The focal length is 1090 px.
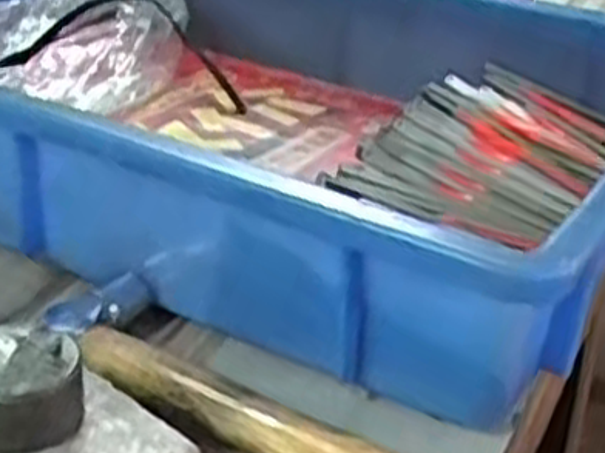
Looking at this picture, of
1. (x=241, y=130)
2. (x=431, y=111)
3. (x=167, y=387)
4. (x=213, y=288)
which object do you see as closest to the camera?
(x=167, y=387)

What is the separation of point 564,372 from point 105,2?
1.290ft

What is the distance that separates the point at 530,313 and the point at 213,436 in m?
0.11

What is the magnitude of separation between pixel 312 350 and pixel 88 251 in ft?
0.33

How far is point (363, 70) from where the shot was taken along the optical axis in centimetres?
65.4

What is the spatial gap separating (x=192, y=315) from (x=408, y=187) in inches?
4.78

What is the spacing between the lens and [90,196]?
40.9 centimetres

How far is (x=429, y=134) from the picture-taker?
19.67 inches

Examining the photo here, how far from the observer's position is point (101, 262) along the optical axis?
0.43m

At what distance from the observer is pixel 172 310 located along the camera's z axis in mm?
420

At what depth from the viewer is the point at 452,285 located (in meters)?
0.34

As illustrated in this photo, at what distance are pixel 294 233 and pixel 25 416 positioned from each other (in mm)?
107

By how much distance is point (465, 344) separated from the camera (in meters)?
0.35

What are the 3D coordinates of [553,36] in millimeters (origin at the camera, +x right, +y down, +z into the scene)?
(133, -101, 574)

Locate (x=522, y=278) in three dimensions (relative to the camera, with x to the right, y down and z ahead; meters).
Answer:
(0.064, 0.015, 0.320)

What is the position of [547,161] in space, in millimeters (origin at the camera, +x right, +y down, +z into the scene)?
(112, -30, 499)

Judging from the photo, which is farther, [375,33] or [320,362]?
[375,33]

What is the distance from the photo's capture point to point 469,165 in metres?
0.49

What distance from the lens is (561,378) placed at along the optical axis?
397 millimetres

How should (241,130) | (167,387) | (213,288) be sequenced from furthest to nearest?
(241,130)
(213,288)
(167,387)

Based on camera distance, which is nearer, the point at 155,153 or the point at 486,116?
the point at 155,153

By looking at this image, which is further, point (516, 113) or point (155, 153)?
point (516, 113)

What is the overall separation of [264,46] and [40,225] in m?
0.29
